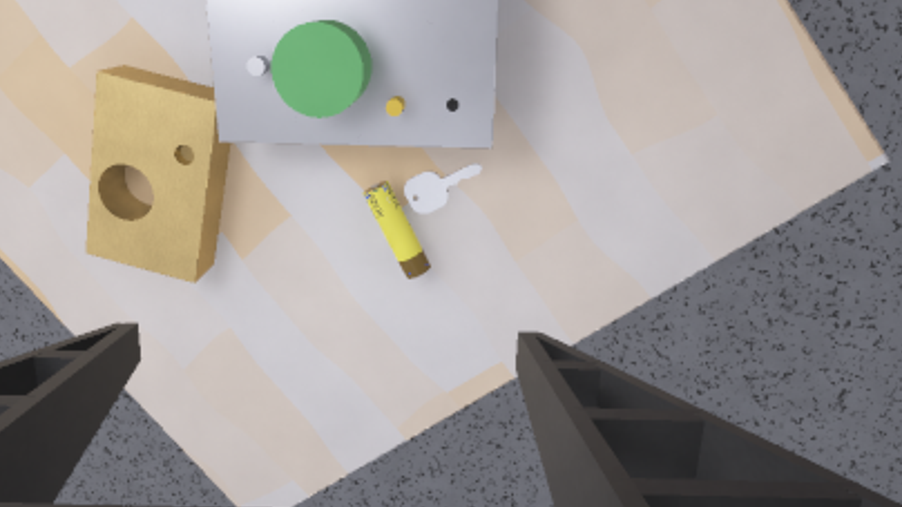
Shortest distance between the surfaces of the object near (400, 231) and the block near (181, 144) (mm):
96
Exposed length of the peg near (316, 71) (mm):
26
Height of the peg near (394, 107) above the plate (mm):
13
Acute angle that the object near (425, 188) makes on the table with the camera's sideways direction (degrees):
27
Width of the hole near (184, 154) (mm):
13
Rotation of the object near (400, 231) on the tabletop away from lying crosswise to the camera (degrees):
65
